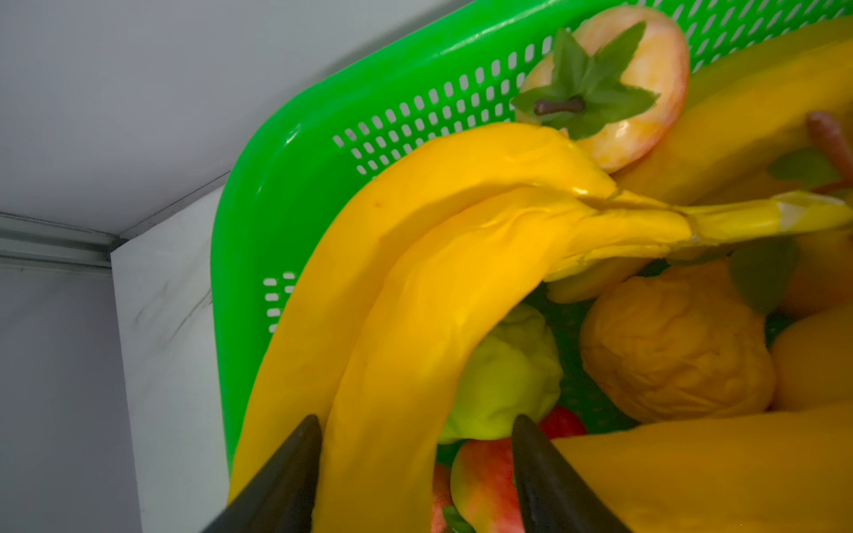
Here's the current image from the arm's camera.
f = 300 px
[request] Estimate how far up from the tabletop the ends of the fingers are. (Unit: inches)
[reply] 4.2 inches
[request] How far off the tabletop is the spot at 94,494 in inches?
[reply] 0.6 inches
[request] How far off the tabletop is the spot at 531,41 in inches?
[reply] 3.0 inches
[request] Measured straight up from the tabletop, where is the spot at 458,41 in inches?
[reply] 3.5 inches
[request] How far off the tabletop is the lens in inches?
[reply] 8.0 inches
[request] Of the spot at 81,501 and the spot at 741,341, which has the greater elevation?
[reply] The spot at 741,341
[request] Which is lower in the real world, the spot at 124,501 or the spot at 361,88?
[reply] The spot at 124,501
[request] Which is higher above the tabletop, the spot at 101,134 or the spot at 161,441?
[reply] The spot at 101,134
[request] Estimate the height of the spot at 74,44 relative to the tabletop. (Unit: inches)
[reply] 4.4 inches
